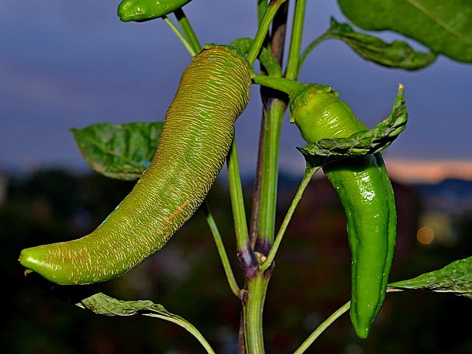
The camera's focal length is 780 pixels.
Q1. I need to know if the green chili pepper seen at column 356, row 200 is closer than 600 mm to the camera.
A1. Yes

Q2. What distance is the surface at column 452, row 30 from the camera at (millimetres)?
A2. 354

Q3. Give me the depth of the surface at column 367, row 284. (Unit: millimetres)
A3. 257

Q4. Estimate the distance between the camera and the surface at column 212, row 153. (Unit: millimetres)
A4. 242

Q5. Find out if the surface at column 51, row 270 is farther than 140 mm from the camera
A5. Yes

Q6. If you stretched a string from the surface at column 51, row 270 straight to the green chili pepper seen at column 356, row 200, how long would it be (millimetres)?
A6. 99

